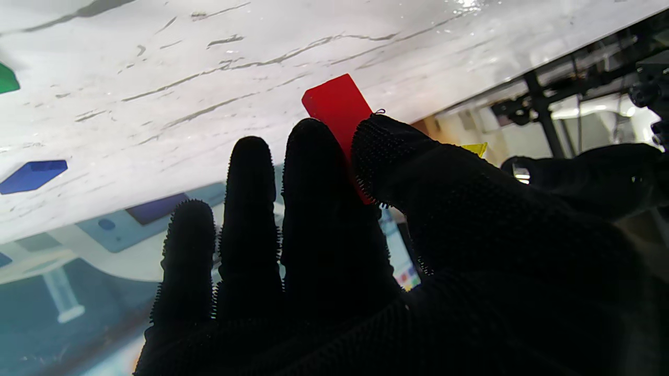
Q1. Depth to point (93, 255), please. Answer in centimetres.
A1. Roughly 53.4cm

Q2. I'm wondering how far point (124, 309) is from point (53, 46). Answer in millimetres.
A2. Roughly 604mm

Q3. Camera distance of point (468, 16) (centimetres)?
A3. Roughly 18.8cm

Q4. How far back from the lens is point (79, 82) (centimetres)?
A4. Roughly 10.5cm

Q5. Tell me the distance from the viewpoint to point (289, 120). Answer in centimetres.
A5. Roughly 26.6cm

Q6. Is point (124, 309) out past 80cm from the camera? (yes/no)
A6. No

